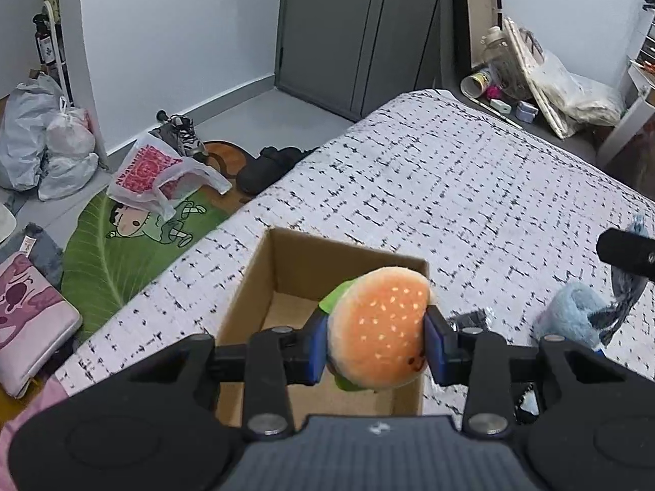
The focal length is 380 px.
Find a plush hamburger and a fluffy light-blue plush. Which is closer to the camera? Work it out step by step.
Plush hamburger: pixel (380, 332), depth ≈ 12.6 cm
Fluffy light-blue plush: pixel (569, 312), depth ≈ 34.5 cm
Depths: 12.6 < 34.5
Closer: plush hamburger
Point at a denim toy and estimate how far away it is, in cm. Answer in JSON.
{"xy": [622, 297], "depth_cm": 15.3}
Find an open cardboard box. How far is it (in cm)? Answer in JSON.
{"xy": [281, 264], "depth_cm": 35.9}
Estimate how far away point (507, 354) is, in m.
0.087
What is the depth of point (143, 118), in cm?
111.6
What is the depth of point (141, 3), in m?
0.860
